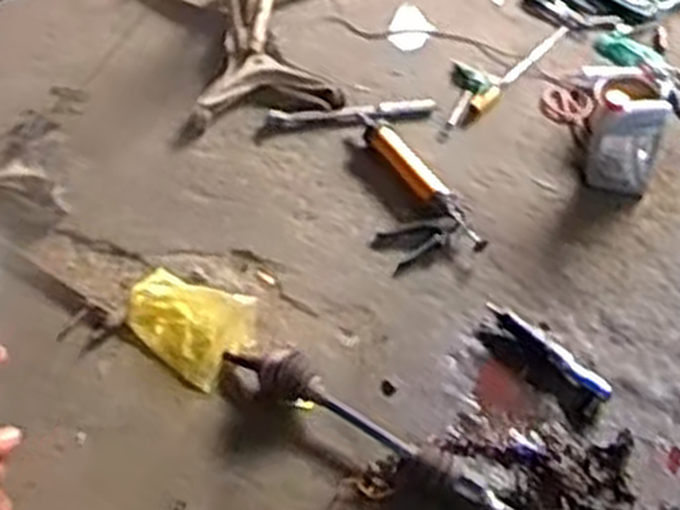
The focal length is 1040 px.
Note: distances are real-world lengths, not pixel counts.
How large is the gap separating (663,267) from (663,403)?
335mm

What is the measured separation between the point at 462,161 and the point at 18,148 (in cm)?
96.3

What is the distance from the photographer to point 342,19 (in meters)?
2.627

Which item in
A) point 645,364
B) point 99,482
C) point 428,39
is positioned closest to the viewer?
point 99,482

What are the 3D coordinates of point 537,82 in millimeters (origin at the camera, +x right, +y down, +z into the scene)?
(471, -412, 2477)

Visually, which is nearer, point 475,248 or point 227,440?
point 227,440

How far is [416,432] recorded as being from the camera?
1.878 m

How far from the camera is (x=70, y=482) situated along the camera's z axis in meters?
1.760

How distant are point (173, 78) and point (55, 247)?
511mm

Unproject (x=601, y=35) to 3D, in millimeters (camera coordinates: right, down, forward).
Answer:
(663, -556, 2621)

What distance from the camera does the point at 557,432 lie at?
73.95 inches

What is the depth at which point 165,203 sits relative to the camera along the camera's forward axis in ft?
7.191

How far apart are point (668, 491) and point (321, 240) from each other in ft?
2.678

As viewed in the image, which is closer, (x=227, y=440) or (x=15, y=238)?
(x=227, y=440)

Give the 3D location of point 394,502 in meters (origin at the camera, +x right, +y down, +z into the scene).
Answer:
(0.091, 0.410, 1.752)

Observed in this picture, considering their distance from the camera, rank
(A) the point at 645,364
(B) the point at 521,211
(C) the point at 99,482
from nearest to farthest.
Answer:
(C) the point at 99,482
(A) the point at 645,364
(B) the point at 521,211

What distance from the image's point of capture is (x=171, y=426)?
5.997 ft

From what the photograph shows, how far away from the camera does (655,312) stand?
6.837 ft

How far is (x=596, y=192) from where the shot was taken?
225.9 centimetres

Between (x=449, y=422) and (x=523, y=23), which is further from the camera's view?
(x=523, y=23)

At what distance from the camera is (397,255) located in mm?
2125

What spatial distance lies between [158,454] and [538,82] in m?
1.282

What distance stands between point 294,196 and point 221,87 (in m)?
0.361
